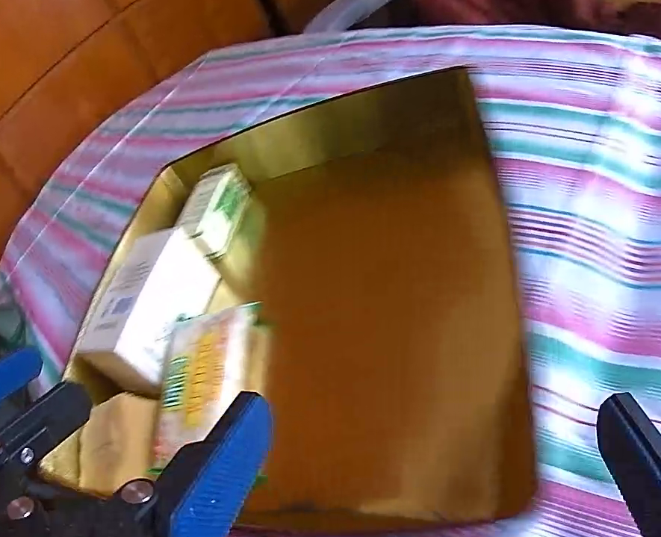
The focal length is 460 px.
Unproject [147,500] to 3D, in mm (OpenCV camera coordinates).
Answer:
(-38, 44, 76)

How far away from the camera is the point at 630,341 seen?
17.7cm

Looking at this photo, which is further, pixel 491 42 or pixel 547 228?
pixel 491 42

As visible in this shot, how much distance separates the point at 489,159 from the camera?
0.911ft

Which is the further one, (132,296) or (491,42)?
(491,42)

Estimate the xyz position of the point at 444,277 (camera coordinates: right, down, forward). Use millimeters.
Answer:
(60, 5, 240)

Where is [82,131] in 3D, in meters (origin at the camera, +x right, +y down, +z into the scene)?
(-0.534, -0.276, 0.833)

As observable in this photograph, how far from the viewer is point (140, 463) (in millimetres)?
212

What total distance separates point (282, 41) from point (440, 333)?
0.566 meters

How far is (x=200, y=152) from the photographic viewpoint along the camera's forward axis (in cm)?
36.7

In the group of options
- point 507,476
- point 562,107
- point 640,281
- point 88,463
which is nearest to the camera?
point 507,476

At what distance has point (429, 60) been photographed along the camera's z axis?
1.328ft

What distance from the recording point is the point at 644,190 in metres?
0.223

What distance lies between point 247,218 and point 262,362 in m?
0.136

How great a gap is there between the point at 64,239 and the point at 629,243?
60.4cm

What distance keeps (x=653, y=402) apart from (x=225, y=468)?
16.7 cm

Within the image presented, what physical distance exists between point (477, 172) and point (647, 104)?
148mm

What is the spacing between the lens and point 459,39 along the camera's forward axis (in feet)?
1.355

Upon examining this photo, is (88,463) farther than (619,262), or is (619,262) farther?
(88,463)

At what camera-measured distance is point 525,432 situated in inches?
6.75

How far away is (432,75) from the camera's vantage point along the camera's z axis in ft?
0.929

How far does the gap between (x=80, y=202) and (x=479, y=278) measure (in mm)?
572

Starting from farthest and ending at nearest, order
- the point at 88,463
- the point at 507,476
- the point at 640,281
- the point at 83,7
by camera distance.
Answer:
1. the point at 83,7
2. the point at 88,463
3. the point at 640,281
4. the point at 507,476
